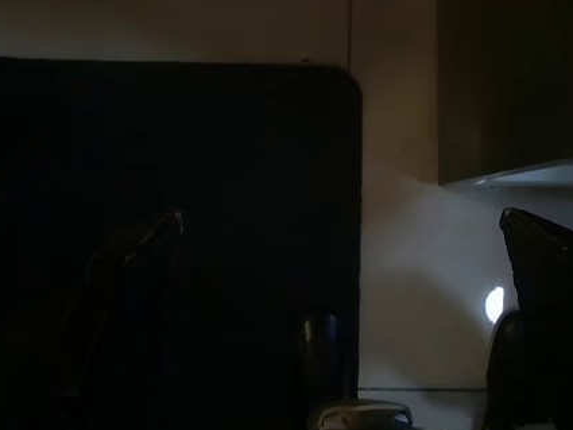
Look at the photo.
- the surface at [92, 345]/the surface at [504, 374] closer to camera: surface at [92, 345]
- depth to the surface at [444, 405] (m): 0.671
- the surface at [108, 324] depth estimate (m): 0.077
- the surface at [411, 244] depth from viewpoint (m): 0.668
